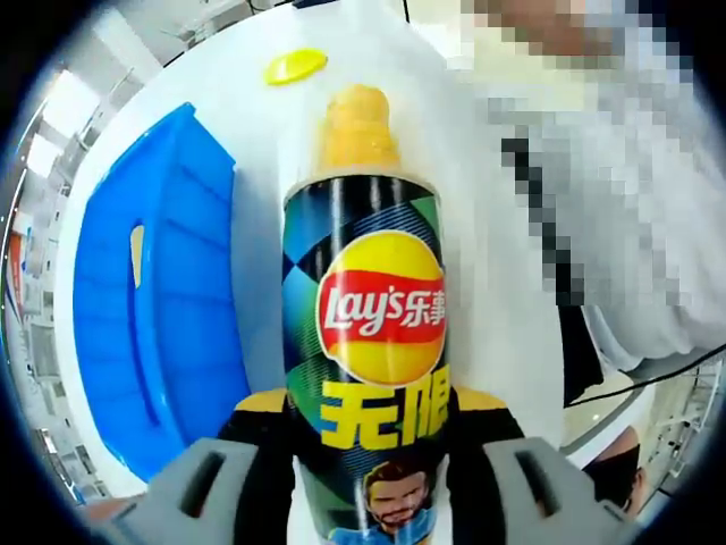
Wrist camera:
Operator: Compute the depth of the spot at (414, 443) in camera coordinates. Answer in a sentence.
Robot: From the viewpoint of this photo, the spot at (414, 443) is 0.063 meters away.
Operator: Find out if the spot at (319, 257) is farther than 0.12 meters from the camera
Reply YES or NO.
Robot: NO
Operator: The spot at (201, 292) or the spot at (477, 319): which one is nearer the camera? Answer in a sentence.
Robot: Out of the spot at (201, 292) and the spot at (477, 319), closest to the camera is the spot at (201, 292).
Operator: Check whether the spot at (466, 244) lies at a greater depth than the spot at (391, 452). Reply YES or NO.
Robot: YES
Operator: How far is the spot at (403, 419) from where the picture was taken? Answer in a sentence.
Robot: Measured from the camera, the spot at (403, 419) is 0.063 meters away.
Operator: So how far is the spot at (319, 257) from the spot at (201, 292)? Answer in a sentence.
Robot: Going straight from the spot at (319, 257) to the spot at (201, 292) covers 0.084 meters.
